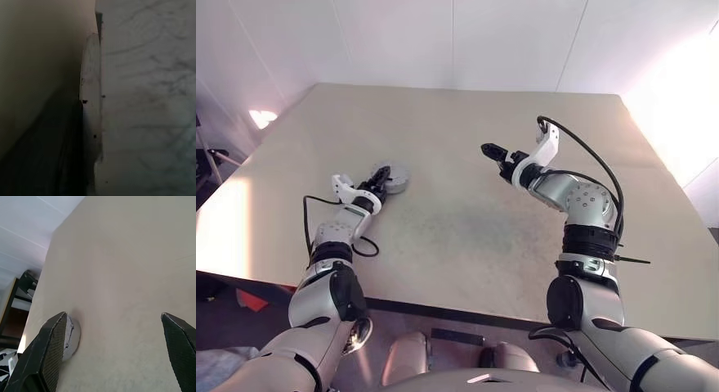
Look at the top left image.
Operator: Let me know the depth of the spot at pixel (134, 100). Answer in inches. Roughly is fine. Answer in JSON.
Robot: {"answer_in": 3}
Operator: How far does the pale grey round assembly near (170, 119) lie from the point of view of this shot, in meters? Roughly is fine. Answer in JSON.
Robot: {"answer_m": 0.07}
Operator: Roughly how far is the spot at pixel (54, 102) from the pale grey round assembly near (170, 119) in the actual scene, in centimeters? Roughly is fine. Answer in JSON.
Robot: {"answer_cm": 3}
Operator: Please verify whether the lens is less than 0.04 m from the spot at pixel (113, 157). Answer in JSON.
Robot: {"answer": false}
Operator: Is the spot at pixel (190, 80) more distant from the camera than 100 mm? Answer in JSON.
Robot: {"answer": false}
